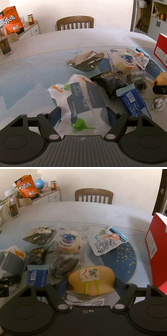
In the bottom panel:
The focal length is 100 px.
gripper aperture needed for the yellow plush toy near x=92, y=282? Answer in a sentence.

My estimate is 1.5 inches.

How far back from the lens is the yellow plush toy near x=92, y=282? Tell me briefly.

Depth: 4.5 inches.

Work out how long the yellow plush toy near x=92, y=282 is. Tell me briefly.

2.4 inches or so.

